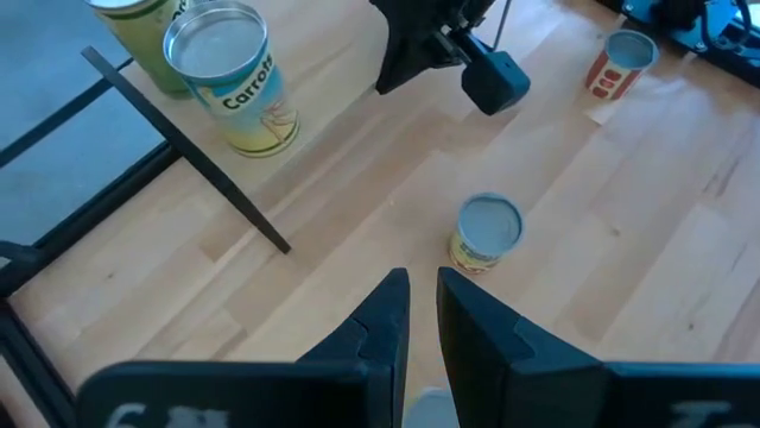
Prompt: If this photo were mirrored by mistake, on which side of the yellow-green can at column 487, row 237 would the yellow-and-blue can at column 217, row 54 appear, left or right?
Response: right

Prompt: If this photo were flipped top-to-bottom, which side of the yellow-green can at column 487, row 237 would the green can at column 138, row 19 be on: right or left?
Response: left

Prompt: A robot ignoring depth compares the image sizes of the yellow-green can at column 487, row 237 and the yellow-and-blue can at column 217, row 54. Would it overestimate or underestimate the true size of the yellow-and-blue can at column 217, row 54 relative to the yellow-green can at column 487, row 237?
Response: overestimate

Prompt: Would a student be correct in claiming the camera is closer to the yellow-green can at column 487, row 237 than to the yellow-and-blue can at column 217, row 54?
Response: no

